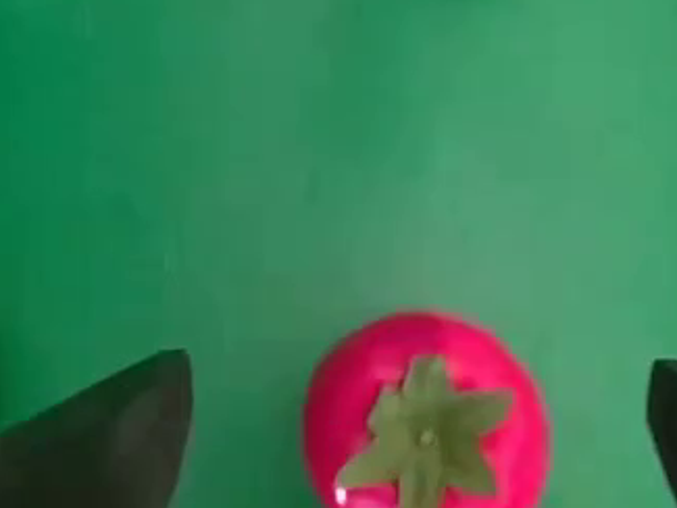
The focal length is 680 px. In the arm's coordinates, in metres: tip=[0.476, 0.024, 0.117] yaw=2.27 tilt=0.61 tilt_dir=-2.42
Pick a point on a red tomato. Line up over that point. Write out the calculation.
Red tomato: pixel (365, 367)
Going straight down, the gripper lands at: (411, 401)
Gap right in the image: about -0.011 m
Gap up in the image: about 0.008 m
Image right, in the arm's axes = (cos(yaw), sin(yaw)) = (cos(2.27), sin(2.27)) = (-0.644, 0.765)
Image up, in the arm's axes = (-sin(yaw), cos(yaw)) = (-0.765, -0.644)
Move = gap right * image right + gap up * image up = -0.011 * (-0.644, 0.765) + 0.008 * (-0.765, -0.644) = (0.001, -0.014) m
Goal = tip + move = (0.476, 0.024) + (0.001, -0.014) = (0.477, 0.010) m
Length of the move = sqrt(0.001^2 + (-0.014)^2) = 0.014 m
Lined up before moving (within 0.02 m)? 0.014 < 0.02, so yes
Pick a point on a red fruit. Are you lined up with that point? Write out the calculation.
Red fruit: pixel (425, 448)
Going straight down, the gripper lands at: (411, 401)
Gap right in the image: about 0.002 m
Gap up in the image: about -0.011 m
Image right, in the arm's axes = (cos(yaw), sin(yaw)) = (cos(2.27), sin(2.27)) = (-0.644, 0.765)
Image up, in the arm's axes = (-sin(yaw), cos(yaw)) = (-0.765, -0.644)
Move = gap right * image right + gap up * image up = 0.002 * (-0.644, 0.765) + (-0.011) * (-0.765, -0.644) = (0.007, 0.009) m
Goal = tip + move = (0.476, 0.024) + (0.007, 0.009) = (0.483, 0.033) m
Length of the move = sqrt(0.007^2 + 0.009^2) = 0.011 m
Lined up (within 0.02 m)? 0.011 < 0.02, so yes
